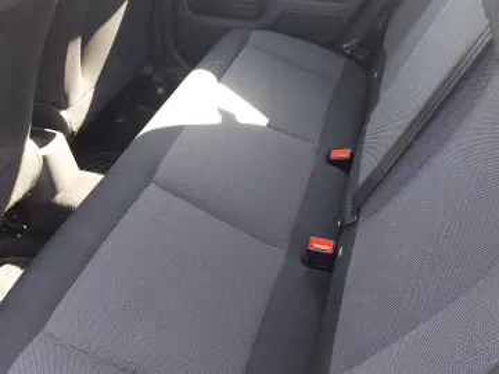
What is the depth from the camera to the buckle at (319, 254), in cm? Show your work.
Opposite edges: (323, 237), (316, 269)
Physical span across the line of sight ≈ 6.6 cm
Span in pixels = √((323 - 316)² + (269 - 237)²) = 33 px
Focal length ≈ 370 px
Distance from the camera = focal length · physical span / span in pixels = 370 · 6.6 / 33 = 74.0 cm
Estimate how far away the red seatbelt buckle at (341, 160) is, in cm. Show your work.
Opposite edges: (327, 159), (352, 159)
Physical span across the line of sight ≈ 6.7 cm
Span in pixels = 352 - 327 = 25 px
Distance from the camera = focal length · physical span / span in pixels = 370 · 6.7 / 25 = 99.2 cm
